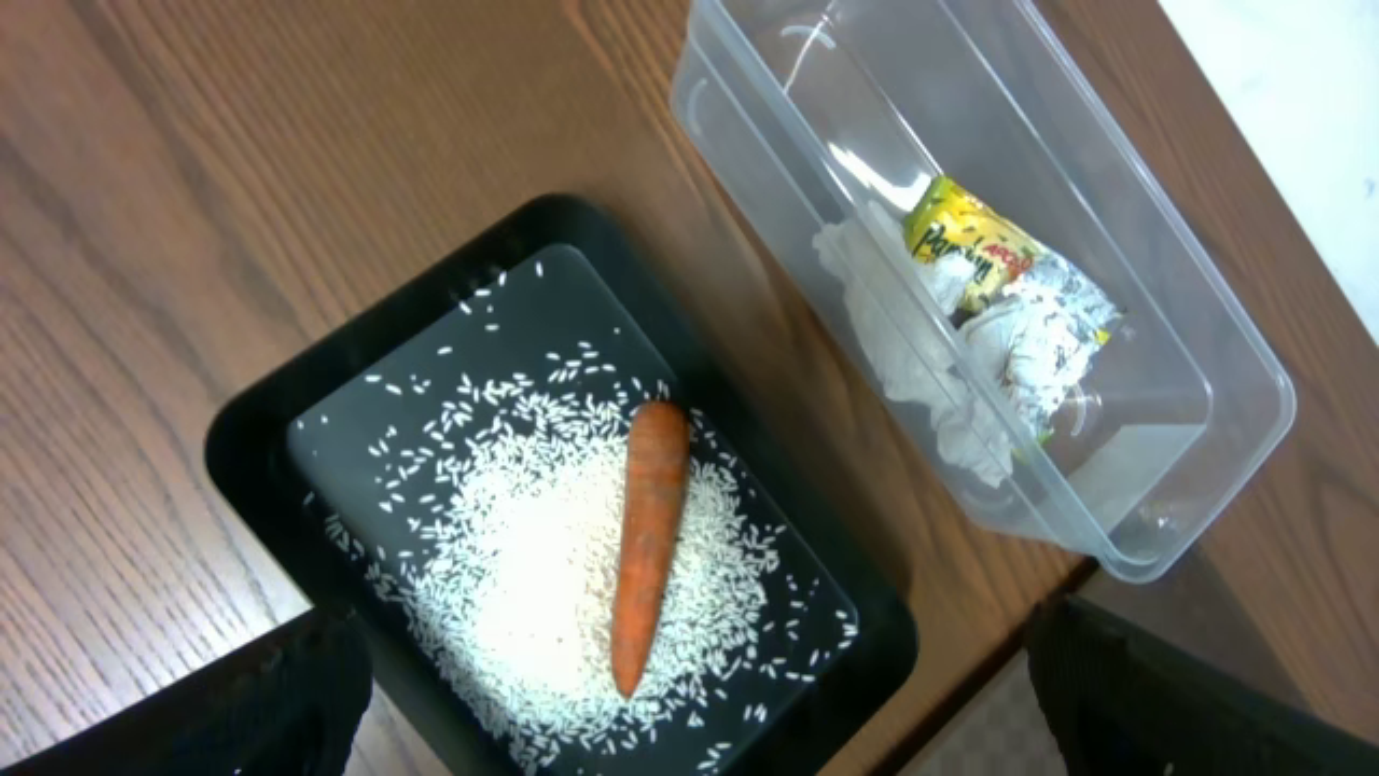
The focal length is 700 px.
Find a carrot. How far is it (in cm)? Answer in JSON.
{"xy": [658, 440], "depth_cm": 31.1}
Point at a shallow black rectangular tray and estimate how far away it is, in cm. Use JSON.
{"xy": [261, 481], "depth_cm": 28.9}
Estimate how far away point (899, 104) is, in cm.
38.2
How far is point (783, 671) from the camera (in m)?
0.340
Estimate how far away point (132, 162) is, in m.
0.299
